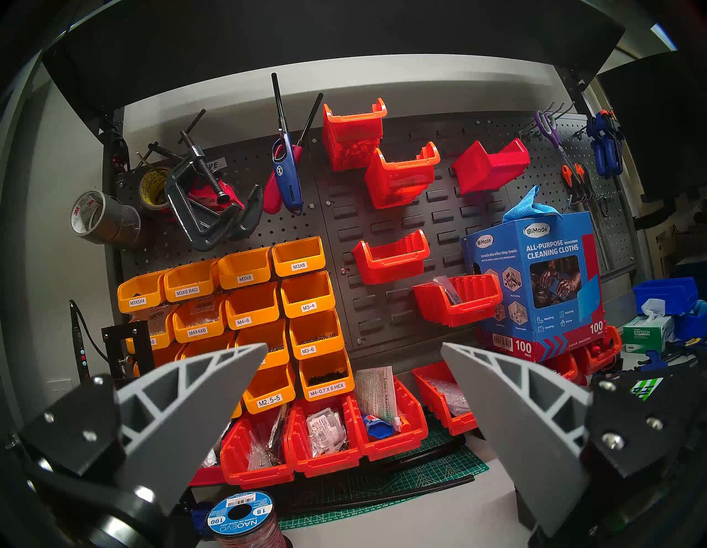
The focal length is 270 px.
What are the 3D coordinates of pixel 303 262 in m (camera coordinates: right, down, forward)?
(-0.089, -0.023, 0.482)

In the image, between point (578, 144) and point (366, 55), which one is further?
point (578, 144)

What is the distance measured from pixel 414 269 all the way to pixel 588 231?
33.3 cm

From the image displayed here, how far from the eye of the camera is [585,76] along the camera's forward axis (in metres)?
0.672

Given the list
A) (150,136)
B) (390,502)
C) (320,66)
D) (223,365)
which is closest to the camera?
(223,365)

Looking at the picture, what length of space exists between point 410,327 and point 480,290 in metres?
0.169

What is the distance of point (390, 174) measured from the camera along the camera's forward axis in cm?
43.9

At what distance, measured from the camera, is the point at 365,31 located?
20.82 inches

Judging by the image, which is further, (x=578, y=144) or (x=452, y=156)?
(x=578, y=144)

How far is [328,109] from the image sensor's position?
0.432m

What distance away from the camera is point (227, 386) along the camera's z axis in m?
0.084

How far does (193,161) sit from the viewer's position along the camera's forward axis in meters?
0.411

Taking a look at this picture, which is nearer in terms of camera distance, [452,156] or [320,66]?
[452,156]

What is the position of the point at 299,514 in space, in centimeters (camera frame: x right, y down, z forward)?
(-8.7, 39.2, 38.2)

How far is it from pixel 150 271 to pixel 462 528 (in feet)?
2.337

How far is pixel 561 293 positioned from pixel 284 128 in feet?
1.820

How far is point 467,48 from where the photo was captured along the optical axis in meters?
0.622

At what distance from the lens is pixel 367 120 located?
17.15 inches

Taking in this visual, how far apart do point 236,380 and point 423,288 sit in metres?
0.457

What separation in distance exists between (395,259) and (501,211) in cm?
38.1

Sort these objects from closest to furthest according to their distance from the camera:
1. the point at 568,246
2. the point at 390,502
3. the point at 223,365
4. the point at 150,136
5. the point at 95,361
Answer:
1. the point at 223,365
2. the point at 390,502
3. the point at 568,246
4. the point at 95,361
5. the point at 150,136

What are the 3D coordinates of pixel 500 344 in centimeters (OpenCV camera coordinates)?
(28.2, 13.2, 49.2)

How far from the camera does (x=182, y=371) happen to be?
0.075 metres
